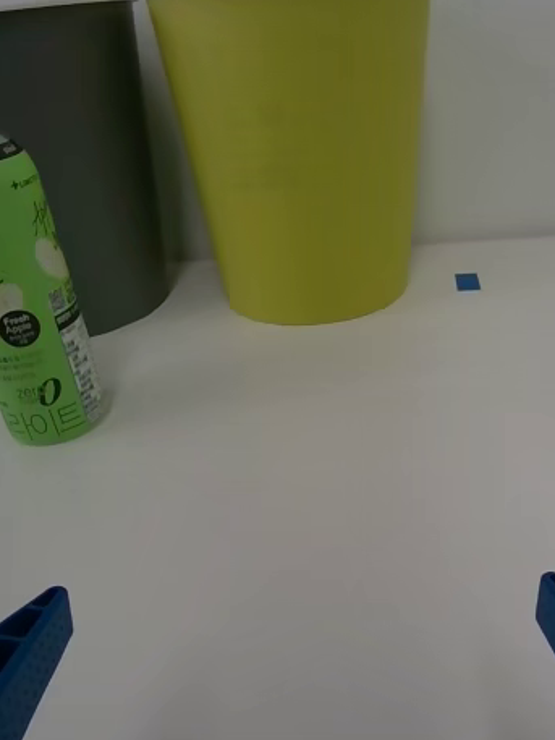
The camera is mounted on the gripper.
<question>Depth estimate for the point at (249, 583), please.</question>
<answer>The point at (249, 583) sits 277 millimeters from the camera.</answer>
<question>How far would I have to move to get from the point at (296, 20) to the point at (350, 52) in a straight line?</question>
<answer>The direct distance between the point at (296, 20) and the point at (350, 52) works out to 39 millimeters.</answer>
<question>Check whether the distance from the camera to the point at (118, 141) exceeds 1000 millimeters.</question>
<answer>No.</answer>
